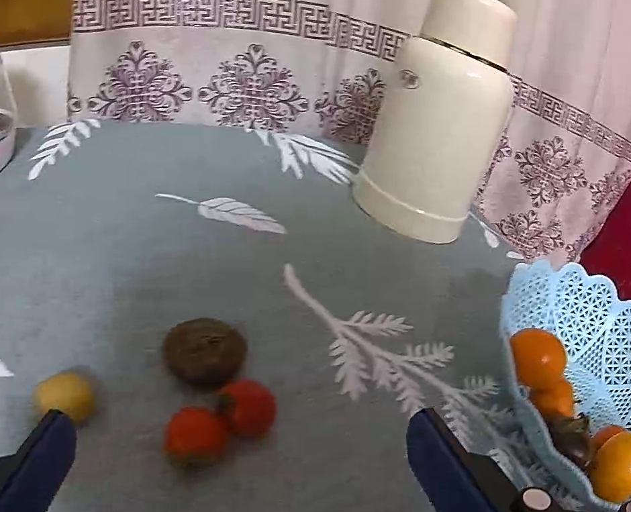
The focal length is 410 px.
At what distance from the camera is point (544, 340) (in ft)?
0.703

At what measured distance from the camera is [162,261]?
0.873ft

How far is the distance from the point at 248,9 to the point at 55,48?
10.46 inches

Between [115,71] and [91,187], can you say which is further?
[115,71]

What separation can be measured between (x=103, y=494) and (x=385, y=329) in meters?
0.197

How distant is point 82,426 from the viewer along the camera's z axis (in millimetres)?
158

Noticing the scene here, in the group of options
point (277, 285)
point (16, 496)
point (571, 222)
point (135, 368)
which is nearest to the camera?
point (16, 496)

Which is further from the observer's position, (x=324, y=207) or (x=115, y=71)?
(x=115, y=71)

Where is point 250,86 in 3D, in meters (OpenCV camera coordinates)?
(-0.080, -0.232, 0.525)

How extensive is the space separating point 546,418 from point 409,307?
5.12 inches

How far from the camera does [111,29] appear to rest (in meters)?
0.398

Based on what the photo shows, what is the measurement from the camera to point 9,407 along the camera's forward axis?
0.149m

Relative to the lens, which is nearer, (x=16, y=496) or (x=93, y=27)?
(x=16, y=496)

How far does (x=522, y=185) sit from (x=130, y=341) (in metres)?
0.782

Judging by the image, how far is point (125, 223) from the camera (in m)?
0.289

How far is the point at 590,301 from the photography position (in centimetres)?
30.5

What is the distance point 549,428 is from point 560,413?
30 mm

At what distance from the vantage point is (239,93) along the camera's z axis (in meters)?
0.528

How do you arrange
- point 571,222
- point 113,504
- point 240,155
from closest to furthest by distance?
point 113,504 < point 240,155 < point 571,222

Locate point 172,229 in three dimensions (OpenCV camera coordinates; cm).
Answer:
(-10.6, -2.1, 29.6)

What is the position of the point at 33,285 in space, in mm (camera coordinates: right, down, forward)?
(-175, 15, 215)

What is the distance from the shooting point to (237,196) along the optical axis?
35.8 cm

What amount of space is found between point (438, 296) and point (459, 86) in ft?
0.591
